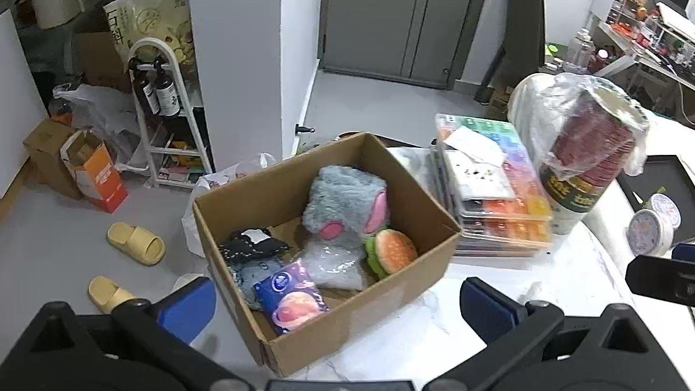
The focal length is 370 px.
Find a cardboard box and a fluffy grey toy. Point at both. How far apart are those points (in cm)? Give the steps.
Cardboard box: pixel (272, 197), depth ≈ 38.3 cm
Fluffy grey toy: pixel (347, 199), depth ≈ 35.3 cm
Offset across the image ≈ 7.7 cm
Depth offset = 38.3 − 35.3 = 3.0 cm
Straight-line distance = √(offset across the image² + depth offset²) = √(7.7² + 3.0²) = 8.3 cm
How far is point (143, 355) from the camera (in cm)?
7.2
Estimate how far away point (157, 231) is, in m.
1.201
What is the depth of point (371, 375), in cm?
32.7
